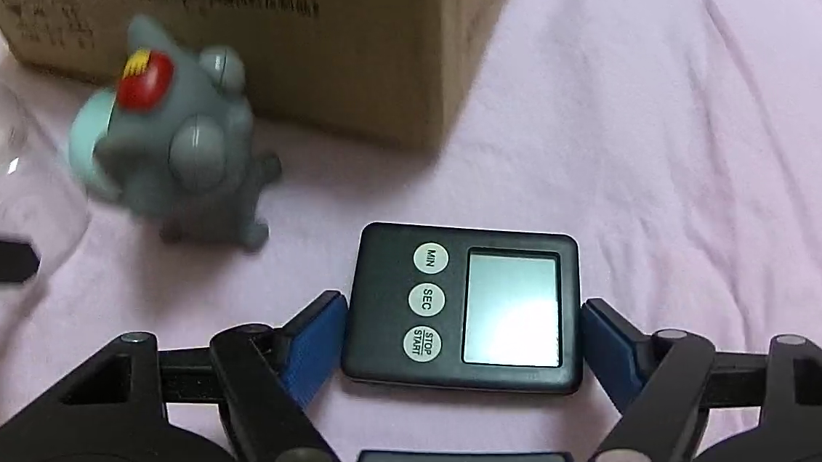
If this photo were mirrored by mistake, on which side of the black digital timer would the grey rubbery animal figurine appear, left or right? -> right
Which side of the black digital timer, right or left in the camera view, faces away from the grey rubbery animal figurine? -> right
